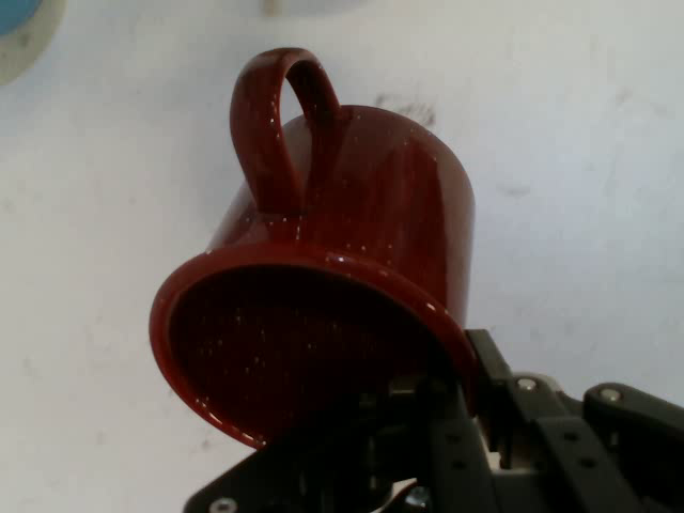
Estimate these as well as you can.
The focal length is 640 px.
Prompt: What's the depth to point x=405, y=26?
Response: That's 14.1 inches.

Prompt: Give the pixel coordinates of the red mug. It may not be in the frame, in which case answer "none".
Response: x=321, y=311

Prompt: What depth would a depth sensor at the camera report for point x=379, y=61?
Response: Its depth is about 14.2 inches.

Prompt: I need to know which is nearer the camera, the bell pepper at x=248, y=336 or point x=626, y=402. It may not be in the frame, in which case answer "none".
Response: none

